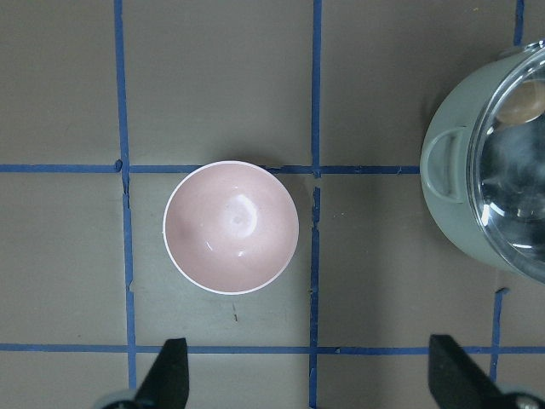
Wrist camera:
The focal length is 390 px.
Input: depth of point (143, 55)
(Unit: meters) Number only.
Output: 0.465
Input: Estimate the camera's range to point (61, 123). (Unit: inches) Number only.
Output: 18.7
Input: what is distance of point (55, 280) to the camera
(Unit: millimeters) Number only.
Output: 504
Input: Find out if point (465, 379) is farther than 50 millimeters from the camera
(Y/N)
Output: Y
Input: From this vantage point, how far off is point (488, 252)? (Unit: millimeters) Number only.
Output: 403
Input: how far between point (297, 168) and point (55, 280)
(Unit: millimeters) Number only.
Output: 341
